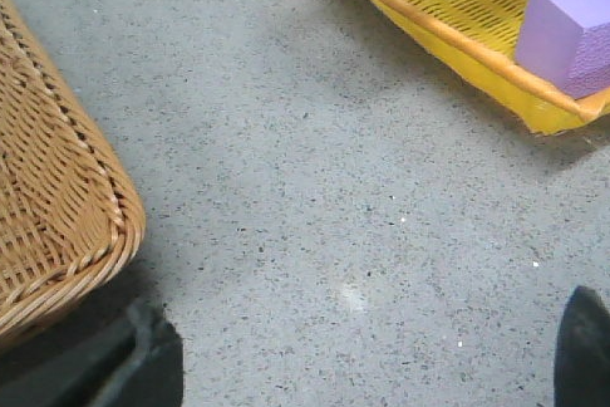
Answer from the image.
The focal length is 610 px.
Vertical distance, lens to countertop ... 0.276m
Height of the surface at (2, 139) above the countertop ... 0.021m
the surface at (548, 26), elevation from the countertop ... 0.056m
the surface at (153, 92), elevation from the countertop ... 0.000m
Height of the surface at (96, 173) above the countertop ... 0.068m
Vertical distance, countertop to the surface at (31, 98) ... 0.055m
